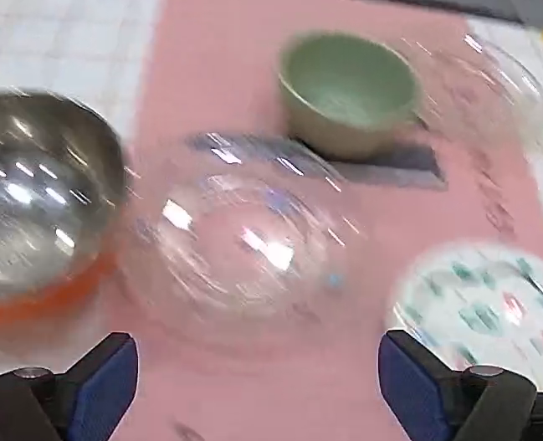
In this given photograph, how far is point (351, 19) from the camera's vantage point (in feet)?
1.806

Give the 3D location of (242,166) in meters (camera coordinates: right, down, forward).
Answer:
(-0.019, -0.035, 0.405)

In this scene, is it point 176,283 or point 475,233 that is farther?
point 475,233

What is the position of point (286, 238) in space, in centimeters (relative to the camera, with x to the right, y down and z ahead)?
(0.9, 1.1, 38.0)

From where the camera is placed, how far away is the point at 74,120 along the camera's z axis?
0.323 m

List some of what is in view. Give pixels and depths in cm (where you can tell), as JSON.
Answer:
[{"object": "green bowl", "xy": [346, 93], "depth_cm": 44.9}, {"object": "painted white plate", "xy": [492, 315], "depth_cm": 36.6}, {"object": "clear glass dish", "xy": [245, 240]}, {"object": "clear glass plate", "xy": [496, 79]}]

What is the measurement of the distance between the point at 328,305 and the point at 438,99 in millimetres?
225

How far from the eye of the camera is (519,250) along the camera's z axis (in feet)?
1.292

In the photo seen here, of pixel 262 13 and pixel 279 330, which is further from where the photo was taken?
pixel 262 13

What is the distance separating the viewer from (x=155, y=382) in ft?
1.026

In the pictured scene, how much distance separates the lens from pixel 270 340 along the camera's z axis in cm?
33.9

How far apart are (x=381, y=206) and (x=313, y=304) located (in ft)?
0.307

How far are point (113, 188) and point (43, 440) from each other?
9.24 inches

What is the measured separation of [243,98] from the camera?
0.456 metres

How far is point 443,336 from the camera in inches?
13.77

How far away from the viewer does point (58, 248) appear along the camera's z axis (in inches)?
12.50

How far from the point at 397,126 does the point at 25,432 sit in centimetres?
34.6

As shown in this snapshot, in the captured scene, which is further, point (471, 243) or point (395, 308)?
point (471, 243)
